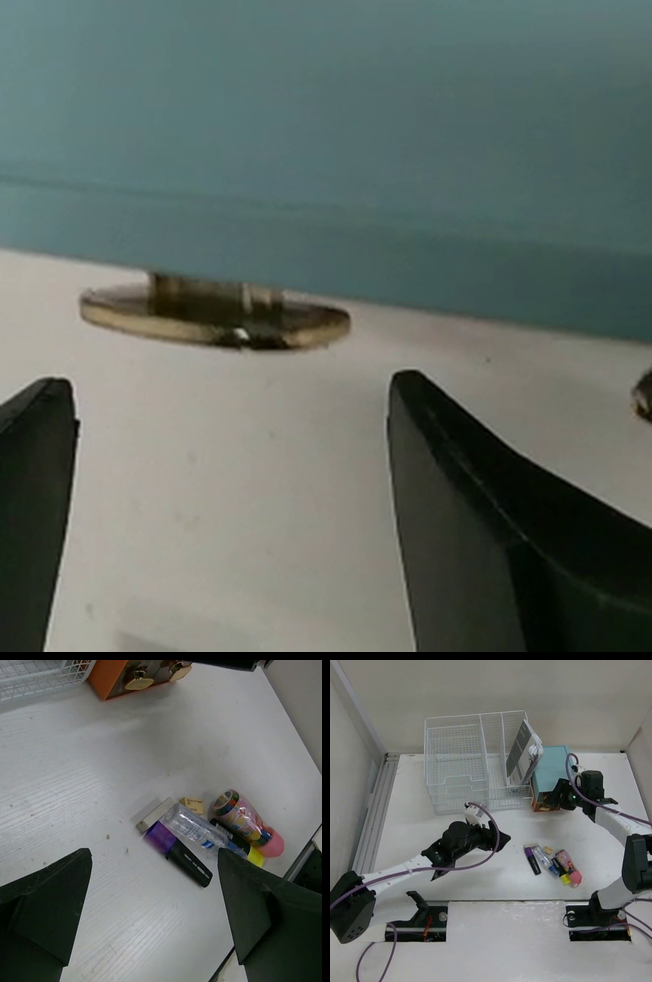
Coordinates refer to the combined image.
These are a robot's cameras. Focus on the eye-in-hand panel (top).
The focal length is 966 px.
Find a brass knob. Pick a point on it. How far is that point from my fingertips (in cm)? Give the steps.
Where the fingertips would meet: pixel (231, 394), depth ≈ 14.9 cm
Brass knob: pixel (213, 315), depth ≈ 12.9 cm
Forward = object depth − fingertip depth = 12.9 − 14.9 = -2.0 cm
Right of the fingertips ≈ -0.2 cm
Down from the fingertips ≈ -1.3 cm
Straight-line distance = √(forward² + right² + down²) = √((-2.0)² + (-0.2)² + (-1.3)²) = 2.4 cm
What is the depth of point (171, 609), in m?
0.295
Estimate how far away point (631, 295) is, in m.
0.076
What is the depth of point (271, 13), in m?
0.093
